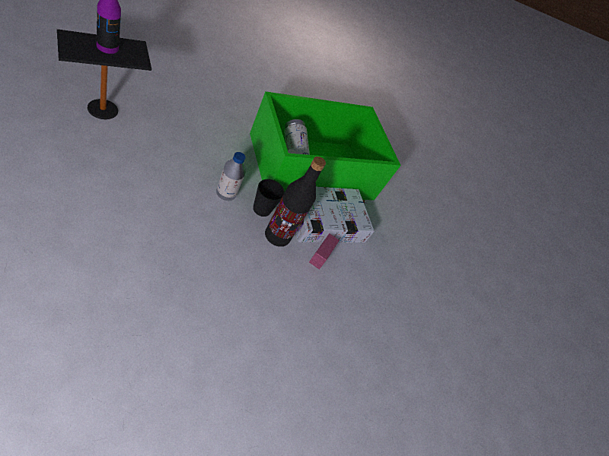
In this image, the depth of the box at x=336, y=217 is roughly 1.28 m.
In this image, the depth of the cup at x=269, y=191 is roughly 1.26 m.
In this image, the depth of the surface at x=55, y=211 is roughly 1.04 m.
In this image, the depth of the bottle at x=231, y=177 is roughly 1.18 m.
In this image, the depth of the surface at x=290, y=131 is roughly 1.31 m.
In this image, the depth of the surface at x=282, y=181 is roughly 1.27 m.
The depth of the surface at x=537, y=223 is 1.75 m.
